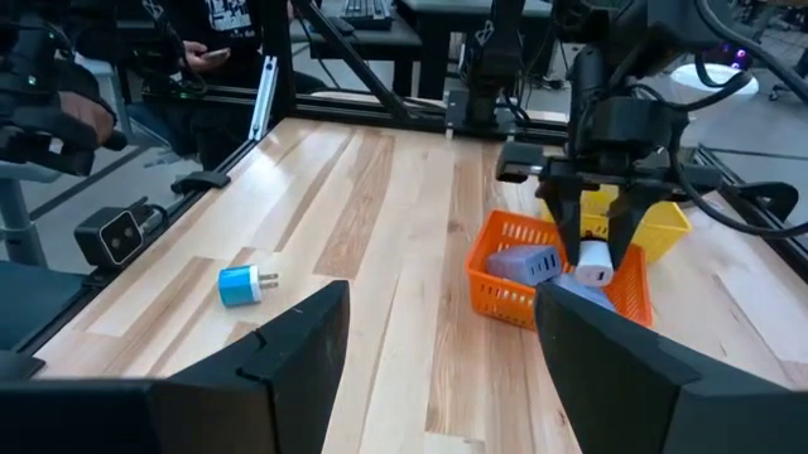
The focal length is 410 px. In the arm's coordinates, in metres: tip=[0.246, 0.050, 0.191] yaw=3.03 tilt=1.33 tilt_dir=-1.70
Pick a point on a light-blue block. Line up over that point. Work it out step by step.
Light-blue block: pixel (528, 264)
Where the gripper would land: below the image
Offset right in the image ≈ 0.114 m
Offset up in the image ≈ 0.216 m
Image right, in the arm's axes = (cos(yaw), sin(yaw)) = (cos(3.03), sin(3.03)) = (-0.994, 0.111)
Image up, in the arm's axes = (-sin(yaw), cos(yaw)) = (-0.111, -0.994)
Move = offset right * image right + offset up * image up = 0.114 * (-0.994, 0.111) + 0.216 * (-0.111, -0.994) = (-0.137, -0.202) m
Goal = tip + move = (0.246, 0.050) + (-0.137, -0.202) = (0.109, -0.152) m
Length of the move = sqrt((-0.137)^2 + (-0.202)^2) = 0.244 m
Lined up to begin with (within 0.02 m)? 0.244 >= 0.02, so no
